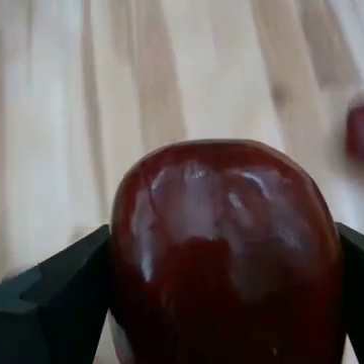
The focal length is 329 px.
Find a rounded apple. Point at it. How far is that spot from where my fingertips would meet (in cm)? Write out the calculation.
Where the fingertips would meet: pixel (212, 239), depth ≈ 10.9 cm
Rounded apple: pixel (223, 252), depth ≈ 7.5 cm
Ahead = object depth - fingertip depth = 7.5 - 10.9 = -3.4 cm
Right of the fingertips ≈ -0.1 cm
Down from the fingertips ≈ -0.3 cm
Straight-line distance = sqrt(ahead^2 + right^2 + down^2) = sqrt((-3.4)^2 + (-0.1)^2 + (-0.3)^2) = 3.4 cm
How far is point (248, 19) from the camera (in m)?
0.336
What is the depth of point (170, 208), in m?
0.078
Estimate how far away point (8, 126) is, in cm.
37.8
